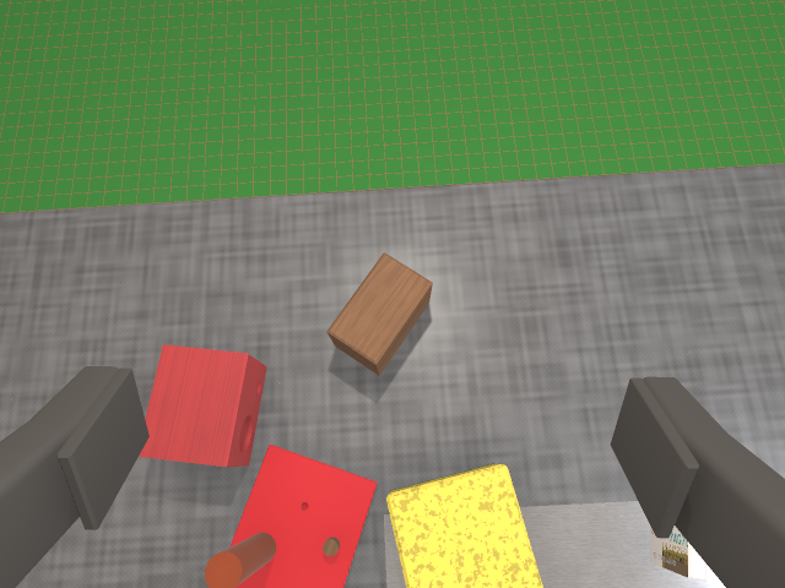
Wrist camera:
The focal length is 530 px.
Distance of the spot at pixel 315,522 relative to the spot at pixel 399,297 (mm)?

approx. 140 millimetres

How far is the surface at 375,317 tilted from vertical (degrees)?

approx. 90°

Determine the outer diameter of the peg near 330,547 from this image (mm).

approx. 9 millimetres

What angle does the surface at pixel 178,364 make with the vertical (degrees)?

approx. 90°

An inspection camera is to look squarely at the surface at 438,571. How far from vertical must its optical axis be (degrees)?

approx. 0°

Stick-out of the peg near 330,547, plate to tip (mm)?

approx. 9 millimetres

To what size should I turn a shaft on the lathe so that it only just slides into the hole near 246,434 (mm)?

approx. 22 millimetres

